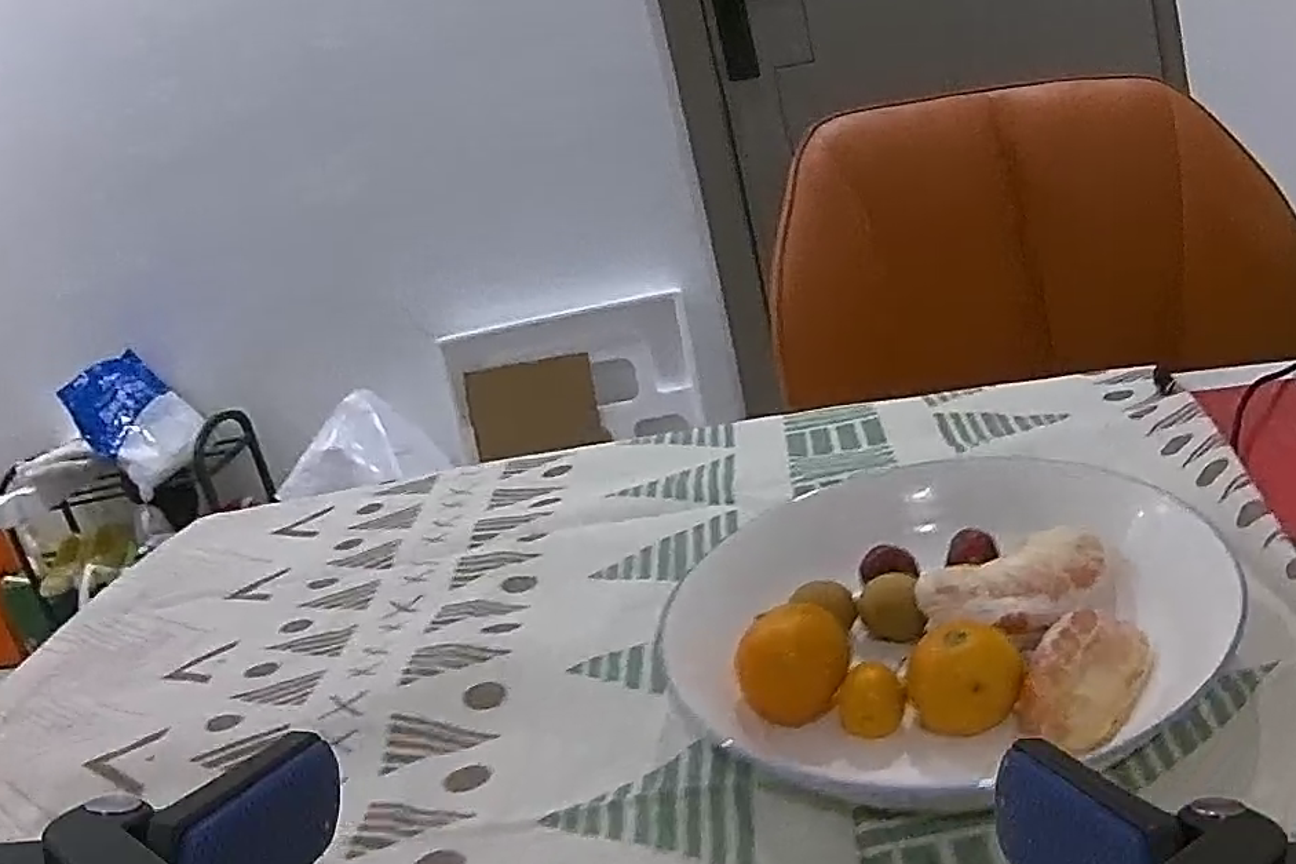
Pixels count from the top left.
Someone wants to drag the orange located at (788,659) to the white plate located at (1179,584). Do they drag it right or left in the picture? Right.
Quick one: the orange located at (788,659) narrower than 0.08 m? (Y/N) Y.
